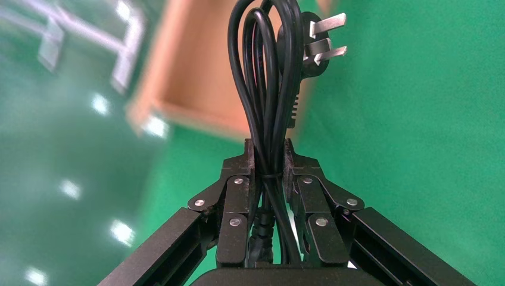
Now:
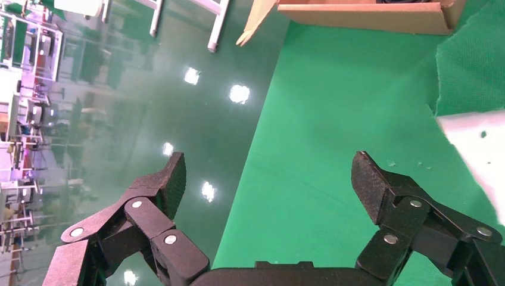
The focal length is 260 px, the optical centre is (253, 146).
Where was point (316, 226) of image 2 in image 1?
out of view
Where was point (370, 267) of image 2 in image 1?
on the gripper
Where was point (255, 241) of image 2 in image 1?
out of view
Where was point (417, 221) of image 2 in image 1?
on the gripper
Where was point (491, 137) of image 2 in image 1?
hidden
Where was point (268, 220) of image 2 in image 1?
out of view
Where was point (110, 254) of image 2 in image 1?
on the gripper
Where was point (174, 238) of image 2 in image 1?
on the gripper
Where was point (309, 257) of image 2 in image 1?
out of view
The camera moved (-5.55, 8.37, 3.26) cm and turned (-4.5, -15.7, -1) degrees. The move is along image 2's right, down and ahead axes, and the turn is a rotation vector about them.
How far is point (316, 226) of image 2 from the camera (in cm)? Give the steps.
Match in image 1: out of view, so can't triangulate
Depth ~ 32.0 cm
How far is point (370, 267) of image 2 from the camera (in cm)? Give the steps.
Match in image 1: it moves with the camera, so can't triangulate
Depth ~ 7.5 cm
